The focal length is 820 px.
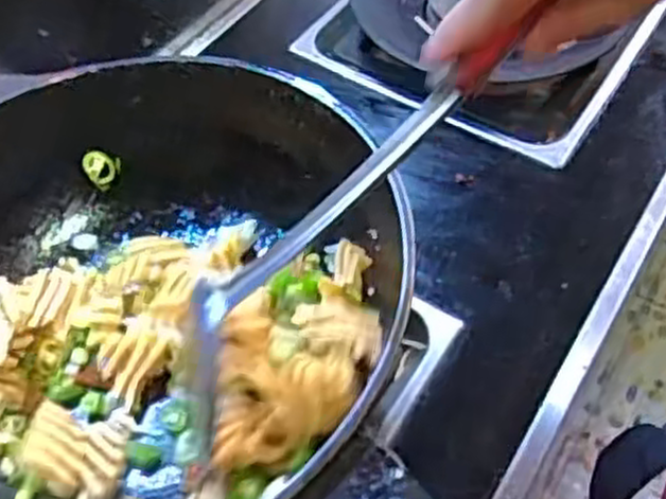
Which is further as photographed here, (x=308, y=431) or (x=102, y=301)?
(x=102, y=301)

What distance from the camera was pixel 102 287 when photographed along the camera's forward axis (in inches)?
21.98

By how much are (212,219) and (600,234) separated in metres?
0.295

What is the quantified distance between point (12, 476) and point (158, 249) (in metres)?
0.155

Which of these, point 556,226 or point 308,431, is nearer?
point 308,431

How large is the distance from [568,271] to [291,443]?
0.268m

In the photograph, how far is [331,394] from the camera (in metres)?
0.454

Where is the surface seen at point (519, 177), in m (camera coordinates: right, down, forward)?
(0.152, -0.060, 0.662)

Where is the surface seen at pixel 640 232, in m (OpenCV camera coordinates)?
(0.236, -0.014, 0.622)

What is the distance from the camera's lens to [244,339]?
0.489m

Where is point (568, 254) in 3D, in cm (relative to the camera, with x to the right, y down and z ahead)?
(18.0, 0.3, 62.4)

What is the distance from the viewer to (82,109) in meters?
0.562

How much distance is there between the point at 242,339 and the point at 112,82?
0.656 ft

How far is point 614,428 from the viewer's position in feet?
4.441

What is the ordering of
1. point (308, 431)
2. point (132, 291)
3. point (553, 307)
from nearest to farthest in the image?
point (308, 431), point (132, 291), point (553, 307)

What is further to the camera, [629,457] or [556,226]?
[556,226]

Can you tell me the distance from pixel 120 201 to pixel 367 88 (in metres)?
0.255

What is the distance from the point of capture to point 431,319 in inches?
23.59

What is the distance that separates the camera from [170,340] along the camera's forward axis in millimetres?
517

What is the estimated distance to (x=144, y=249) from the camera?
56.4 centimetres

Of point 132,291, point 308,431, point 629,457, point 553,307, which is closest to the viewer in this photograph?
point 629,457

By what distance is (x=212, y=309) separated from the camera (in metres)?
0.418

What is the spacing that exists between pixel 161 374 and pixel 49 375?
0.067 m
